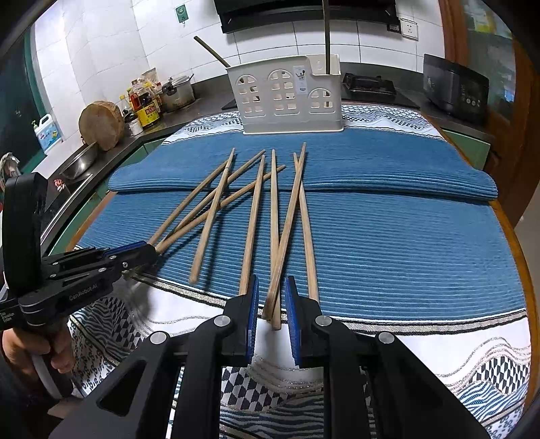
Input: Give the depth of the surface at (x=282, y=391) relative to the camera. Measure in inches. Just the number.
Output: 4.2
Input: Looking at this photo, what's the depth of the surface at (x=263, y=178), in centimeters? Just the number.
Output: 25.0
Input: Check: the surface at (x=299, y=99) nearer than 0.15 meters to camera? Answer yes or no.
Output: no
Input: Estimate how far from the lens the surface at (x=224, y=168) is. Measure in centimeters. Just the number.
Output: 29.0
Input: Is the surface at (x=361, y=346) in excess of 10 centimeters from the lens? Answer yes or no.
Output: no
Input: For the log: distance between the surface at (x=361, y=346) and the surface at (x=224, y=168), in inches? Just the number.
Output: 11.0
